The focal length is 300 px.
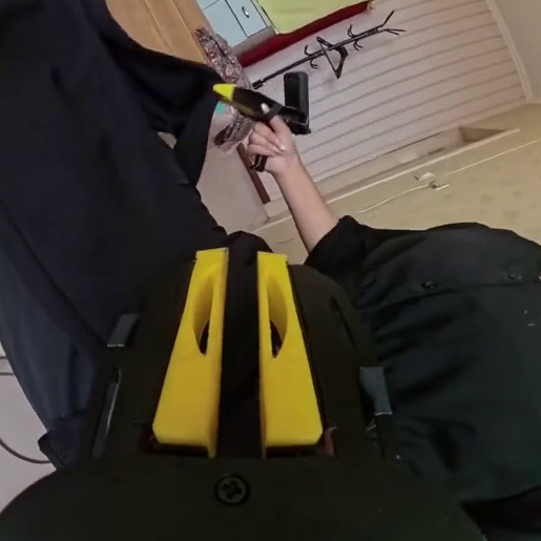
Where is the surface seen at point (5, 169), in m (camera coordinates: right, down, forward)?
(-0.237, -0.090, 0.189)

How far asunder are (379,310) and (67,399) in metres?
0.338

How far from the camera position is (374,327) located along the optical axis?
0.313 meters

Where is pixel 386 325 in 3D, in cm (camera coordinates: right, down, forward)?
(12.6, 5.9, 30.8)

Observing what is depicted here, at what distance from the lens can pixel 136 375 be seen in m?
0.071

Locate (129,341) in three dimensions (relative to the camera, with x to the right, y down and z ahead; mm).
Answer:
(-41, 21, 80)

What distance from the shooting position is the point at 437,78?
224.9 centimetres

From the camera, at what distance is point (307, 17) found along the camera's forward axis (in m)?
1.871

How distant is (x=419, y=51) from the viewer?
2.141 m

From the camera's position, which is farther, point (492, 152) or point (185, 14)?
point (492, 152)

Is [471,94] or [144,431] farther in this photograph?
[471,94]

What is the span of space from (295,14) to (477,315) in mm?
2655

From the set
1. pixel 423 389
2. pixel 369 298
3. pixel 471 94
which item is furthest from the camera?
pixel 471 94

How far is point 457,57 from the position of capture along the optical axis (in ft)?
6.937

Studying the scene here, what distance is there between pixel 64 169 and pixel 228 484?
30.4cm

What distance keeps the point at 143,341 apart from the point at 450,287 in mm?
317

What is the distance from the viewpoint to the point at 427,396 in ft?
0.764

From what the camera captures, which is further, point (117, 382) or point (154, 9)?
point (154, 9)

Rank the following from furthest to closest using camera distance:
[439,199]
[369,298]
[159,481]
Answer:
[439,199] → [369,298] → [159,481]

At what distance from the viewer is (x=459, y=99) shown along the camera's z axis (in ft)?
7.614

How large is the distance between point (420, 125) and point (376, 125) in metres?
0.460

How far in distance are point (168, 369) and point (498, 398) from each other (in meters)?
0.267

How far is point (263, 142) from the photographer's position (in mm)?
480
